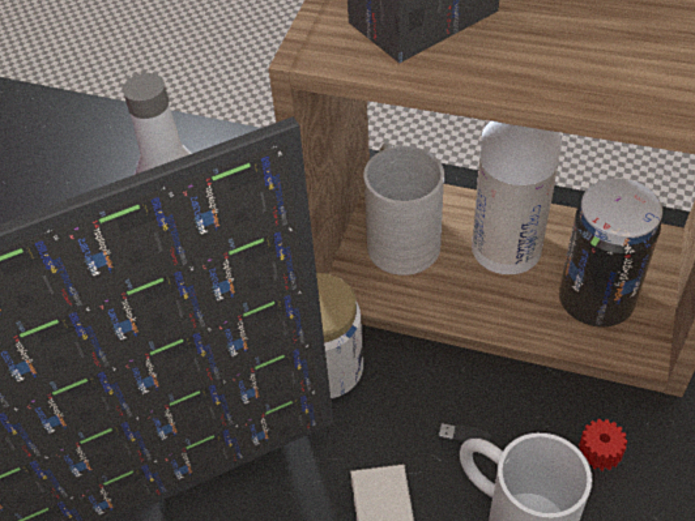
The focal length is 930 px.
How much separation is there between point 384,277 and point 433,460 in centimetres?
18.9

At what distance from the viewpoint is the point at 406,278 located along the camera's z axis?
896 mm

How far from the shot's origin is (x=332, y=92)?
664mm

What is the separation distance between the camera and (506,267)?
0.886m

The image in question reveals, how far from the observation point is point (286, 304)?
0.592 meters

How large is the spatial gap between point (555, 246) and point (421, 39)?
0.328 m

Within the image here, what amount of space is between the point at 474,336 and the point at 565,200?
0.207m

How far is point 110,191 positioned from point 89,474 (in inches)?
9.95

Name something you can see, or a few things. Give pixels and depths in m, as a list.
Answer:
- USB stick (463,434): 0.797 m
- gear (602,444): 0.771 m
- jar (609,251): 0.765 m

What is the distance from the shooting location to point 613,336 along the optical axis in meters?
0.846

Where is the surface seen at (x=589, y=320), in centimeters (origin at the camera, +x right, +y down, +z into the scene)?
(21.6, 5.4, 84.2)

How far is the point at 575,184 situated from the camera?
6.921 ft

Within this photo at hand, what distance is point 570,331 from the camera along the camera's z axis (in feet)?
2.792

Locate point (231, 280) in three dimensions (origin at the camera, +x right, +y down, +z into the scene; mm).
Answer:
(-68, 12, 549)

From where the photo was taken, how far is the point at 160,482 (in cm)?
67.7
